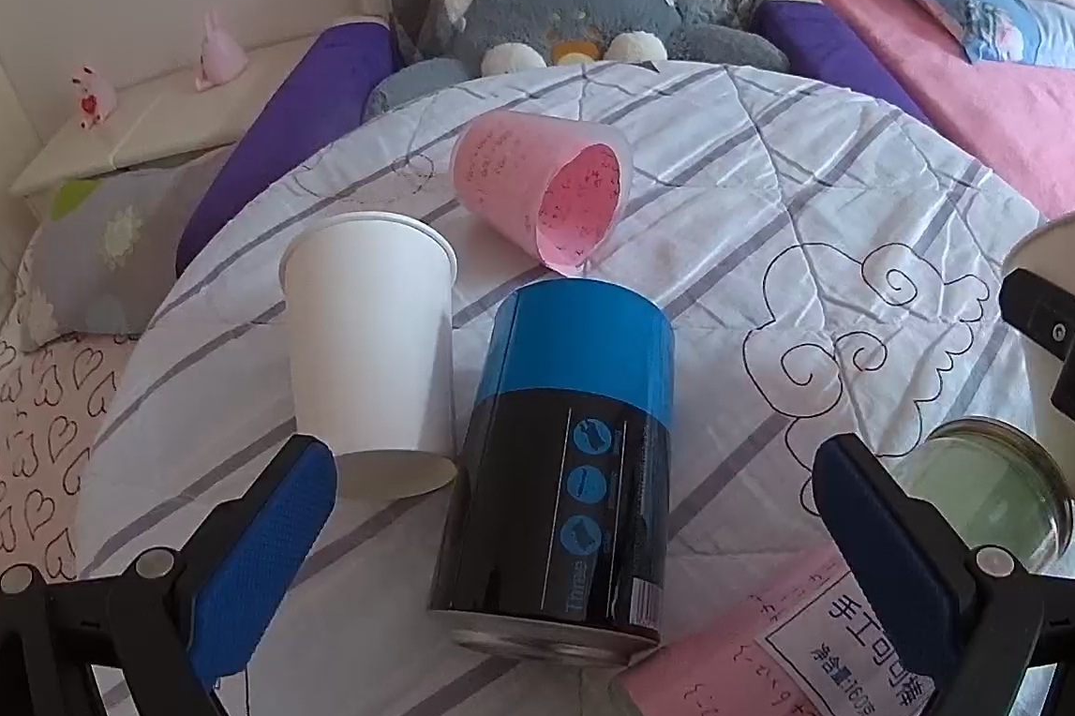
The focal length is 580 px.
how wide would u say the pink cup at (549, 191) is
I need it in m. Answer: 0.081
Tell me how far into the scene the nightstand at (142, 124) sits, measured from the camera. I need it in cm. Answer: 97.6
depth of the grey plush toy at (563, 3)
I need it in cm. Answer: 76.7
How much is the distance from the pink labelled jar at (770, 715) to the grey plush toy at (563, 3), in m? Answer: 0.833
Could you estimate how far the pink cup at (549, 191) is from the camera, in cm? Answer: 24.8
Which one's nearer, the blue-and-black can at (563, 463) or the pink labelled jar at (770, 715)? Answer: pink labelled jar
